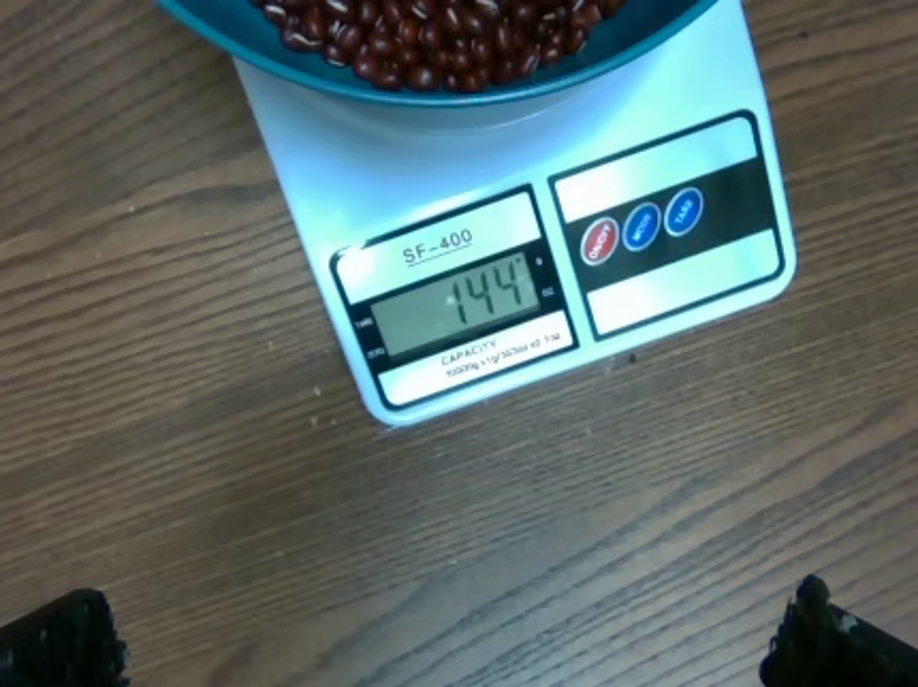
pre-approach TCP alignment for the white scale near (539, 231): Right by 26 millimetres / up by 19 millimetres.
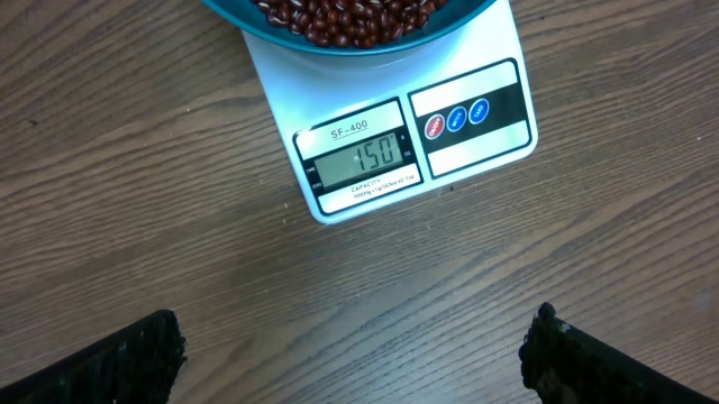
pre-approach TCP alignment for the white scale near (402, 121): Right by 26 millimetres / up by 19 millimetres.
